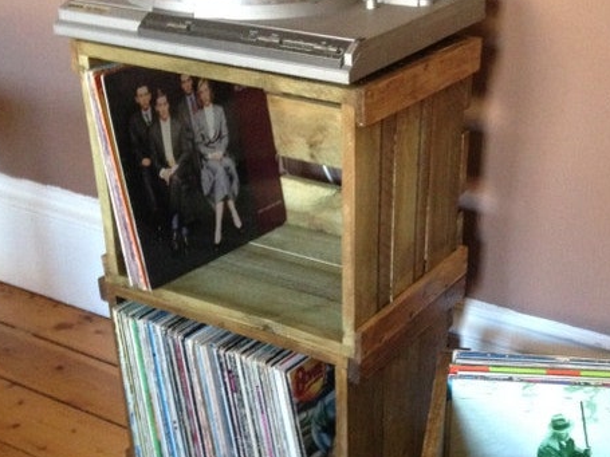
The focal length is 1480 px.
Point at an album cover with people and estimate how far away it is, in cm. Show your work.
Pixel: (183, 166)
Edge pixels: (150, 70), (215, 257)
Size in the image = √((215 − 150)² + (257 − 70)²) = 198 px
Real size ≈ 28.1 cm
Depth = focal length × real size ÷ size in the image = 1480 × 28.1 ÷ 198 = 210.0 cm
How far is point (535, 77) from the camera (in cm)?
206.3
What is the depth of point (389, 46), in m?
1.801
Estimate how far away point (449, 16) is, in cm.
191.3
